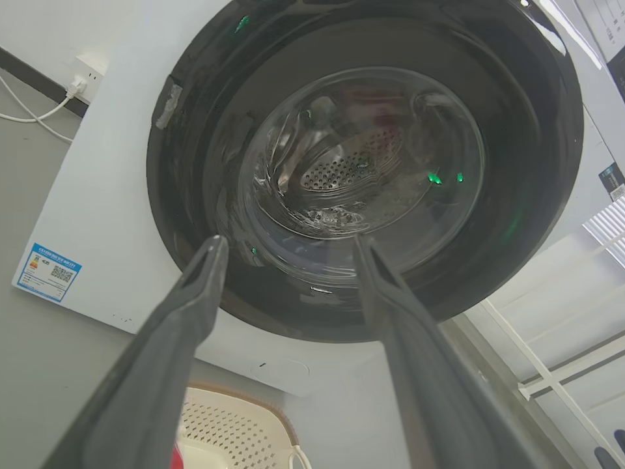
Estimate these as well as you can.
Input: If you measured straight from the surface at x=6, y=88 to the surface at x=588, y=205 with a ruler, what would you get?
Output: 1320mm
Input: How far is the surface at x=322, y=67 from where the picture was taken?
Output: 334mm
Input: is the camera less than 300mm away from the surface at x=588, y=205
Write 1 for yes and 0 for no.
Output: 0
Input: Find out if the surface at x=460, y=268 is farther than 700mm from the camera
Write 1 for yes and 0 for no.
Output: 0
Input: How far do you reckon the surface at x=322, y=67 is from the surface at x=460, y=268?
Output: 341mm
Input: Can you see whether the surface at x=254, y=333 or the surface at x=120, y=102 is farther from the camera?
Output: the surface at x=254, y=333
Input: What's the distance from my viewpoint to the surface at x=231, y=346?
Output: 629mm
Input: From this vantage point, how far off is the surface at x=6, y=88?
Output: 780mm
